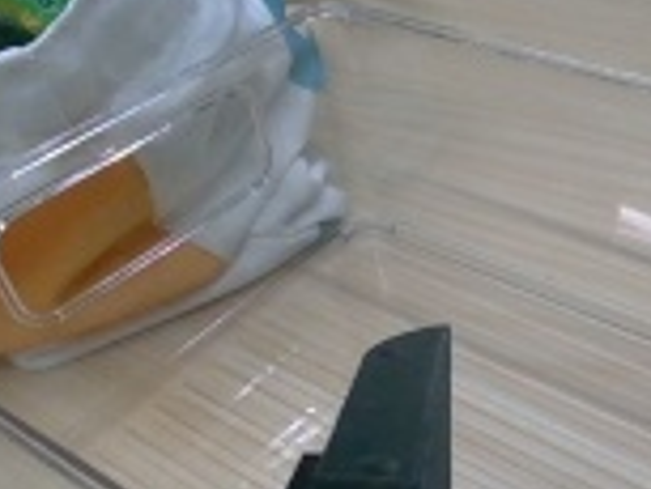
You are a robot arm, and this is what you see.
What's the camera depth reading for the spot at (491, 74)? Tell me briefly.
About 15.9 inches.
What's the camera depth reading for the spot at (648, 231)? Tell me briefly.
About 11.7 inches.
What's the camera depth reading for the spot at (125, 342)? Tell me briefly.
About 11.7 inches.
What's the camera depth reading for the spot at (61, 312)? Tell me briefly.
About 11.1 inches.
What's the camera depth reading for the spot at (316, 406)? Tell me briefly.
About 10.2 inches.
